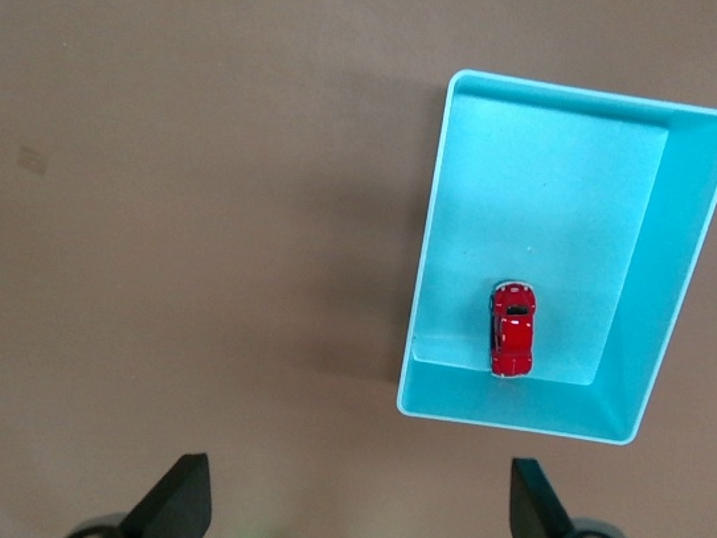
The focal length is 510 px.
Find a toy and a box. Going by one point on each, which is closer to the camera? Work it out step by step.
Toy: at (512, 329), depth ≈ 54.0 cm
Box: at (695, 257), depth ≈ 42.9 cm
Compare the depths: 42.9 < 54.0
Closer to the camera: box
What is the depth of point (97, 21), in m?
0.492
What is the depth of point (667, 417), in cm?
60.1
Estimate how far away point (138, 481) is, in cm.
65.2
